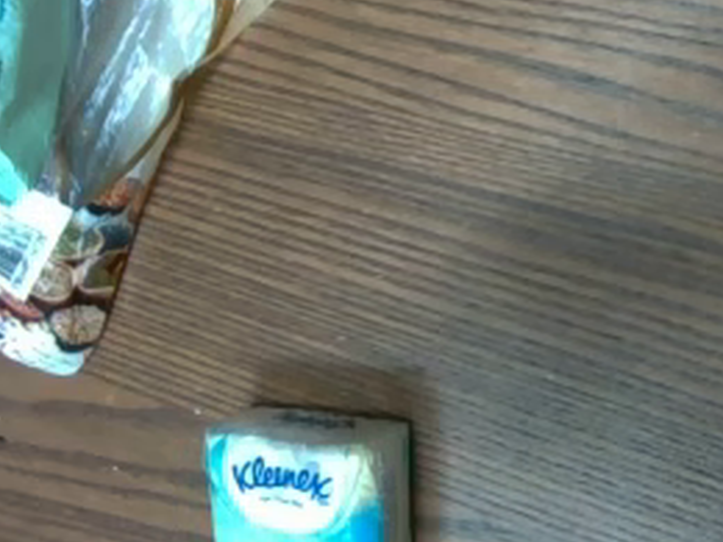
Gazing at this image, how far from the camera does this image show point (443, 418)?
249 millimetres

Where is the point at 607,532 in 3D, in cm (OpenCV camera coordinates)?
(6.5, 6.9, 23.7)

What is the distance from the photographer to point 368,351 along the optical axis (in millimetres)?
255

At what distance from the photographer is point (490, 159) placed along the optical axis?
9.01 inches

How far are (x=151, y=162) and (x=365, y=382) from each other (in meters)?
0.087

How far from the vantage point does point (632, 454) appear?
22.9 centimetres

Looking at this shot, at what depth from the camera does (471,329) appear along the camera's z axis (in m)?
0.241

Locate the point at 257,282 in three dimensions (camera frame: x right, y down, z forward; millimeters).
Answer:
(-29, 3, 265)

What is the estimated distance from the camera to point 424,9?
0.748 ft

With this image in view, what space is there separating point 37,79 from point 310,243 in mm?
82

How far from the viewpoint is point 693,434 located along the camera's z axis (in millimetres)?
222

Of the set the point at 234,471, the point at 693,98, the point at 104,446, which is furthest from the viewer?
the point at 104,446

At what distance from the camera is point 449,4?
0.225m

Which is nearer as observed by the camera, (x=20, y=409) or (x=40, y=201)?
(x=40, y=201)

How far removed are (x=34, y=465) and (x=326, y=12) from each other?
7.26 inches

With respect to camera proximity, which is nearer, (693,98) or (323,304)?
(693,98)

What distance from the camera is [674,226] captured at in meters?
0.213

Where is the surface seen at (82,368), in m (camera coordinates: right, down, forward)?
(-0.089, 0.031, 0.299)

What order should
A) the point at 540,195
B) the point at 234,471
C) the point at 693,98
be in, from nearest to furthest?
the point at 693,98, the point at 540,195, the point at 234,471

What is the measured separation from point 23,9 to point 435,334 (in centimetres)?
13.1

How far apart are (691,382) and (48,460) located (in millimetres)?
211

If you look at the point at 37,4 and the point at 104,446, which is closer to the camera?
the point at 37,4

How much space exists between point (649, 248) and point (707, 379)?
1.39 inches
